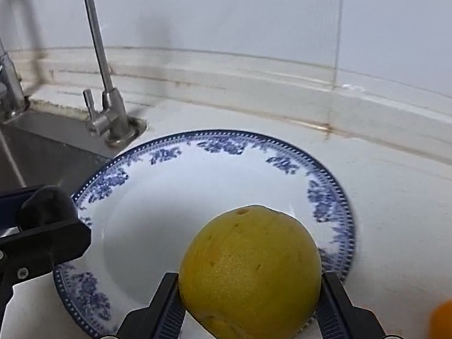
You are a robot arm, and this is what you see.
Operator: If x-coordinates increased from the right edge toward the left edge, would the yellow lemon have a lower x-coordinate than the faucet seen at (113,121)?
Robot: yes
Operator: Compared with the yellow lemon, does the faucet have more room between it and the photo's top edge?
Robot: no
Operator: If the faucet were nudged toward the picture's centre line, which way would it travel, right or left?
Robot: right
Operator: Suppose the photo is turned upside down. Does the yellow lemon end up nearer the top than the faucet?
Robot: yes
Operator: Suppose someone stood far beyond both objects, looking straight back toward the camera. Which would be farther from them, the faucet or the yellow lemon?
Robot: the yellow lemon
